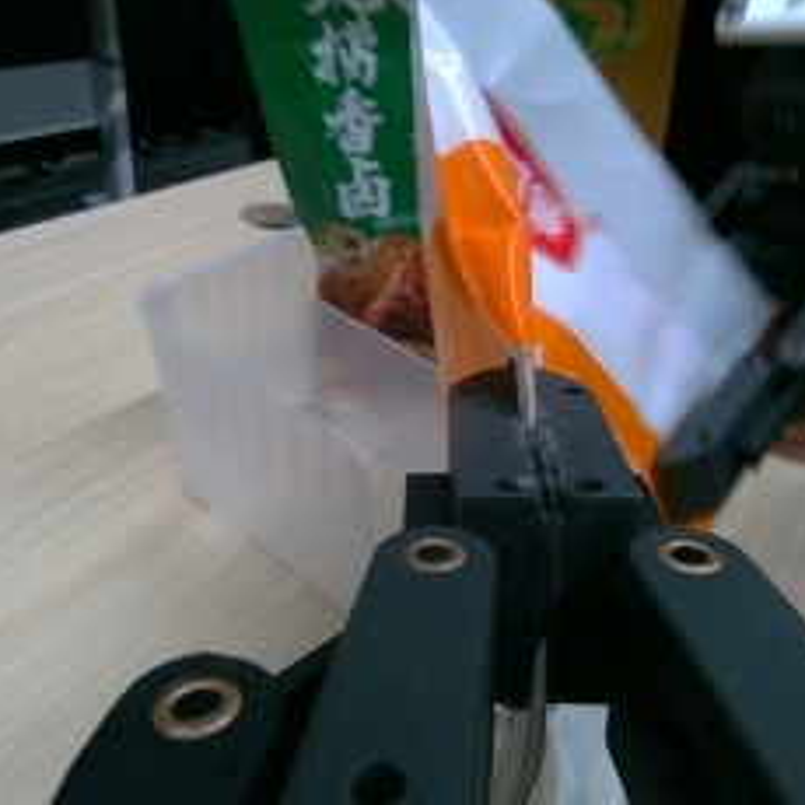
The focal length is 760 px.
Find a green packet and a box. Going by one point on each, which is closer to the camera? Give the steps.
Green packet: at (320, 12), depth ~ 26.9 cm
Box: at (327, 460), depth ~ 23.6 cm
Compare the depths: 23.6 < 26.9
Closer to the camera: box
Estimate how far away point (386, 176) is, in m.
0.301
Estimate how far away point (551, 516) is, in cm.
8.1
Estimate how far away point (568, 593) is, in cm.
8.0
